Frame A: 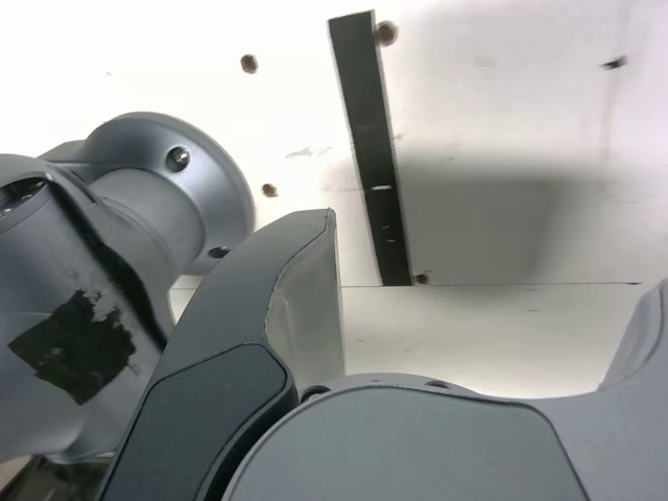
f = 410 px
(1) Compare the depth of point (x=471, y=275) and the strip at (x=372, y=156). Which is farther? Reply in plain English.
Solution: Point (x=471, y=275) is deeper.
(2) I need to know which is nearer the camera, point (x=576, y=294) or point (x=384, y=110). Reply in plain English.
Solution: The nearer one is point (x=384, y=110).
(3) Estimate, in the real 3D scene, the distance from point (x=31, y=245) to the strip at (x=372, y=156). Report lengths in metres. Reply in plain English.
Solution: Straight line: 0.146m.
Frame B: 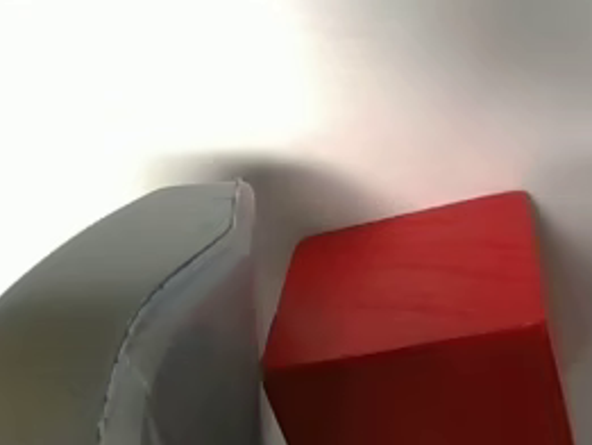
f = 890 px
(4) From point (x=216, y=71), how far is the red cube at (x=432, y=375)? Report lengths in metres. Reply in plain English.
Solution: Best guess: 0.062m.
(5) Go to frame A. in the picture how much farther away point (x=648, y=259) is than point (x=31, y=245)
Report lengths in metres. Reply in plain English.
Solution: Estimated 0.066m.
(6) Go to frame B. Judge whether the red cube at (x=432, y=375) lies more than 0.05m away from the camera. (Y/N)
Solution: Y.
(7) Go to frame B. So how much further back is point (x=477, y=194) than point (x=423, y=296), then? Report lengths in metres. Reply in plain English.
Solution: About 0.022m further away.
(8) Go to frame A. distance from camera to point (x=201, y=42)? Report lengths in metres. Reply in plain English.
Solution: I'd estimate 0.186m.
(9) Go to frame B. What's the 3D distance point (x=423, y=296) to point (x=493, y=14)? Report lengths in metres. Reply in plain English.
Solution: 0.044m or so.
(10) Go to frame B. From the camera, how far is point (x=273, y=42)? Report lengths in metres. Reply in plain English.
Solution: Roughly 0.144m from the viewpoint.
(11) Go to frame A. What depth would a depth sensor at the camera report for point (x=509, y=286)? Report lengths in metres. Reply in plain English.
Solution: Estimated at 0.234m.
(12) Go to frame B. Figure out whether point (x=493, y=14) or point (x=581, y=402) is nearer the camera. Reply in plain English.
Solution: Point (x=493, y=14) is closer.
